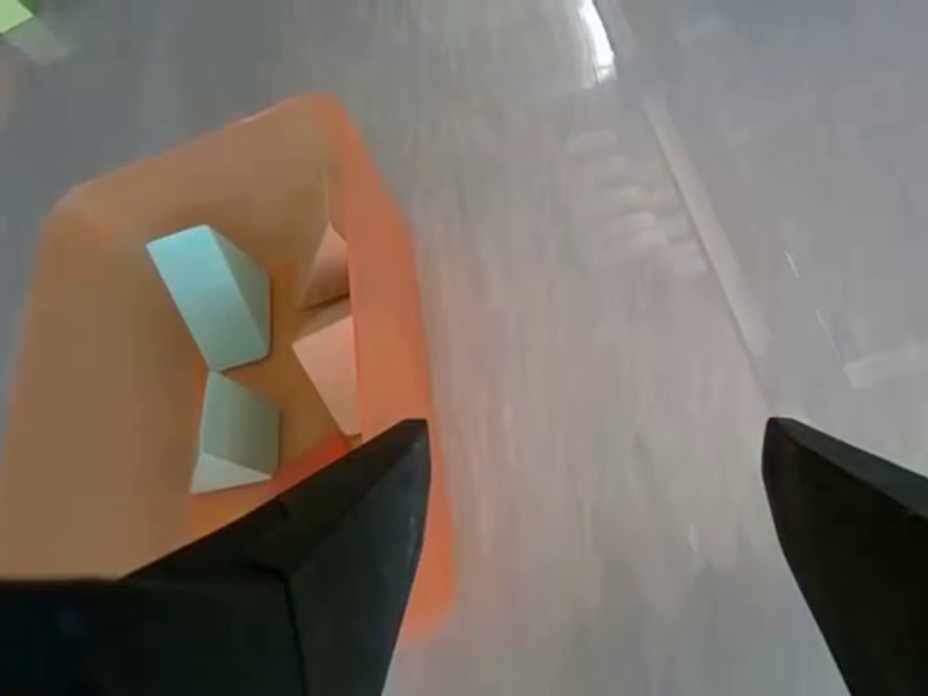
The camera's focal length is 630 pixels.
(1) What distance is the light blue block at <215, 279> from the robot's fingertips?
1. 20.4 centimeters
2. 6.9 centimeters
3. 4.0 centimeters
4. 11.8 centimeters
Solution: 1.
